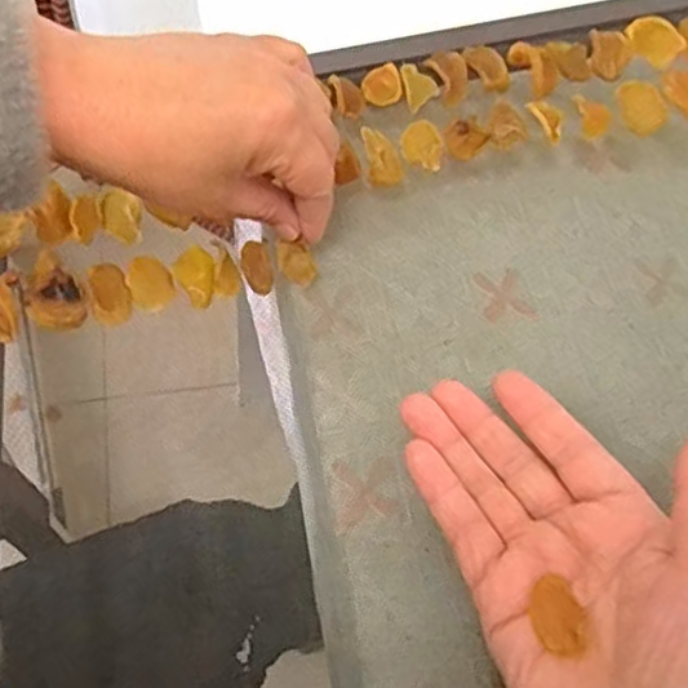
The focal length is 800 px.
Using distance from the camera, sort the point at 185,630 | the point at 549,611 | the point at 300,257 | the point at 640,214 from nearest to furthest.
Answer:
the point at 549,611, the point at 185,630, the point at 300,257, the point at 640,214

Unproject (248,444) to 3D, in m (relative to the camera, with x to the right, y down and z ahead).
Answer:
(-0.138, 0.145, 1.161)

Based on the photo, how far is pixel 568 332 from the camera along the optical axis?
380 mm

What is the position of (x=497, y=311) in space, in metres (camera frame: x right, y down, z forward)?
(0.073, -0.015, 0.382)

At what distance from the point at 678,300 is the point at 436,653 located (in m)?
0.21

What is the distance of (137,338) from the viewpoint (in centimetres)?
115.8

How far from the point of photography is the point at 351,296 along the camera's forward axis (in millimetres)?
377

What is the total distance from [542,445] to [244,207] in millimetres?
155

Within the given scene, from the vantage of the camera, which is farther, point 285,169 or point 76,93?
point 285,169

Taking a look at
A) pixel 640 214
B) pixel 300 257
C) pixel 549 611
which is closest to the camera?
pixel 549 611

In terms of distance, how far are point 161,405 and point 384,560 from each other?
0.89 meters

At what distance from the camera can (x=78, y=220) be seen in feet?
1.26

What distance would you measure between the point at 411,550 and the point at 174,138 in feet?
0.60

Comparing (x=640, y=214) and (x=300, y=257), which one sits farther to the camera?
(x=640, y=214)

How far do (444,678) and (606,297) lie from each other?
19.4cm

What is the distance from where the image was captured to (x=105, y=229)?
15.10 inches

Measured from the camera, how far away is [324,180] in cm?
33.1

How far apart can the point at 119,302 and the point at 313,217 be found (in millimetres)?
98

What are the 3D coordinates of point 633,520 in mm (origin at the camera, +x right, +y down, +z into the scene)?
(102, 62, 288)

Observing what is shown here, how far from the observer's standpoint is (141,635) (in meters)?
0.30

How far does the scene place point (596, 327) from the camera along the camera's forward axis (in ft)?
1.25

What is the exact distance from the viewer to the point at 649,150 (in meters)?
0.45

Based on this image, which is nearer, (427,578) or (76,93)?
(76,93)
